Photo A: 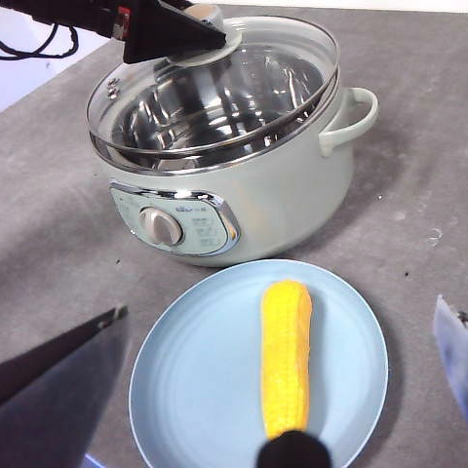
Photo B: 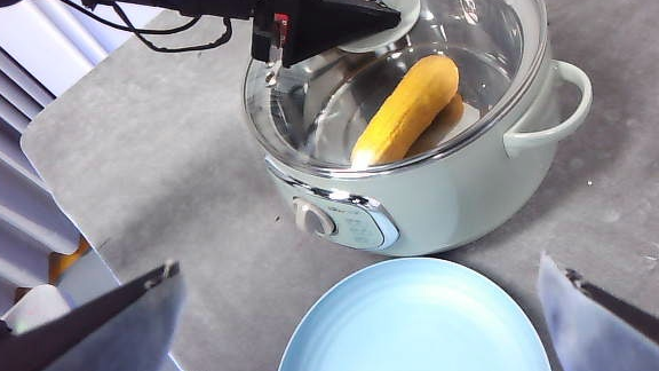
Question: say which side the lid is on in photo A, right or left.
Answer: left

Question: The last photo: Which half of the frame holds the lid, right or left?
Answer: right

